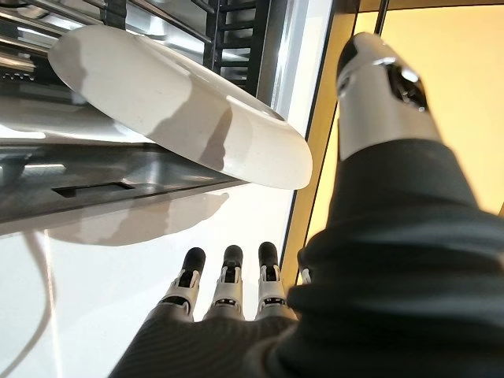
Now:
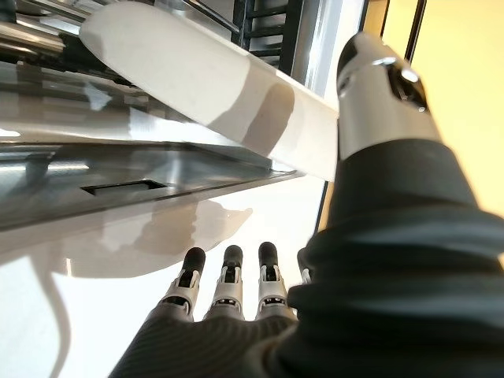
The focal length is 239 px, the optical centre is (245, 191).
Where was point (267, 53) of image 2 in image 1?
[238, 63]
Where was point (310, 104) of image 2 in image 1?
[254, 119]
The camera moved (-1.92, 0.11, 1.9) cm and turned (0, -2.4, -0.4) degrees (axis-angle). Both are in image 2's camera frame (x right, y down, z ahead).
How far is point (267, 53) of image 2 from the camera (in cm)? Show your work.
In image 1: (238, 63)
Lens distortion: small
Corrected for the turn = (238, 63) rotated by (0, 2.4, 0.4) degrees = (249, 63)
Shift in x = 249 - 267 = -18 px
Pixels from centre = 249 - 245 = 4 px
Depth = (focal length · move right - pixels from centre · move ahead) / shift = (239 · (-1.92) - 4 · 1.9) / (-18) = (-458.88 - 7.6) / (-18) = -466.48 / (-18) = 25.9 cm
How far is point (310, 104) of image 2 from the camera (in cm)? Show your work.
In image 1: (254, 119)
Lens distortion: small
Corrected for the turn = (254, 119) rotated by (0, 2.4, 0.4) degrees = (265, 119)
Shift in x = 265 - 310 = -45 px
Pixels from centre = 265 - 245 = 20 px
Depth = (focal length · move right - pixels from centre · move ahead) / shift = (239 · (-1.92) - 20 · 1.9) / (-45) = (-458.88 - 38) / (-45) = -496.88 / (-45) = 11.0 cm
